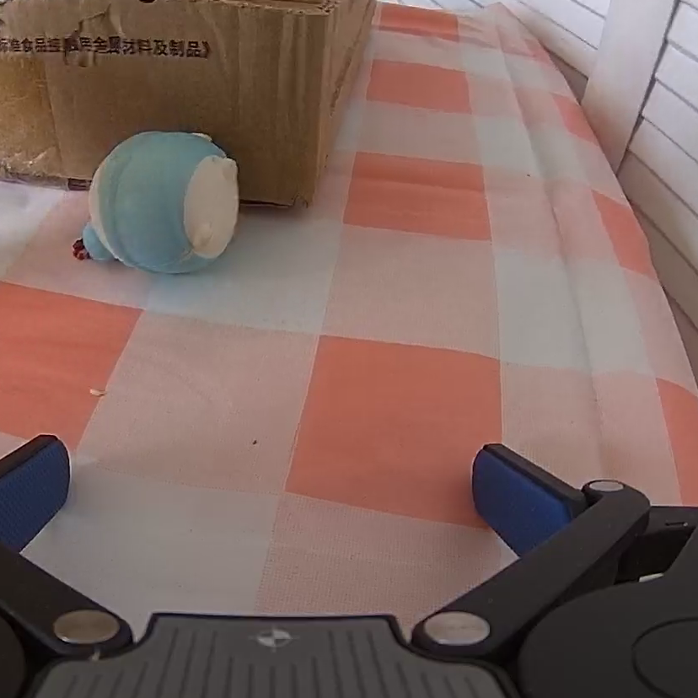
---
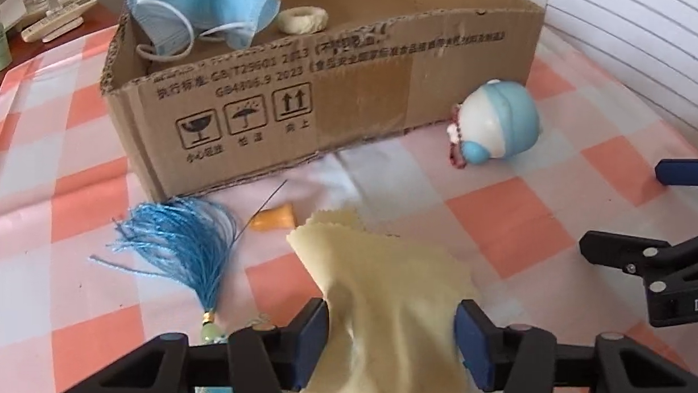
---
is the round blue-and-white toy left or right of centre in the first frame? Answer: Left.
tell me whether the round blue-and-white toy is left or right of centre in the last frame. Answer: Right.
